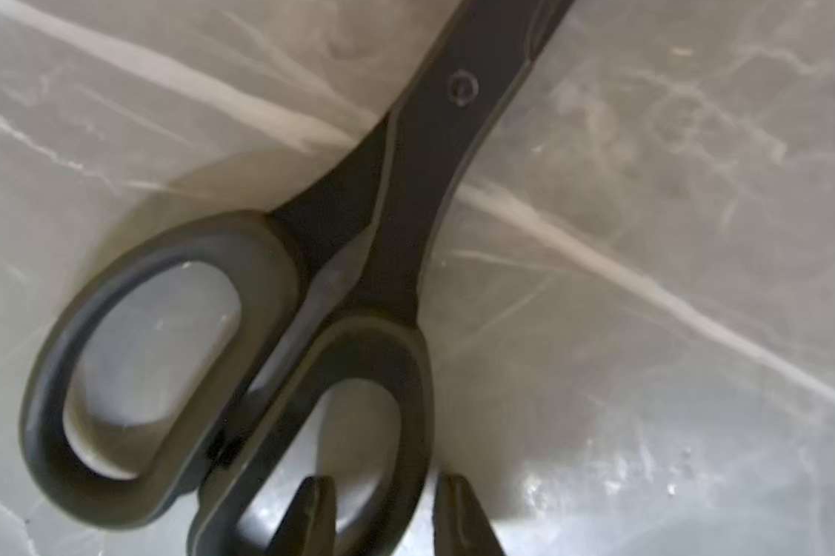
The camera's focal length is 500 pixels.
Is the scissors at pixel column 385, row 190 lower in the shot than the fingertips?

No.

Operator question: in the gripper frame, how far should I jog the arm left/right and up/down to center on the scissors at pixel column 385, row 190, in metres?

Right 0.002 metres, up 0.055 metres.

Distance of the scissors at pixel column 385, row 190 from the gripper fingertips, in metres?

0.057 metres.

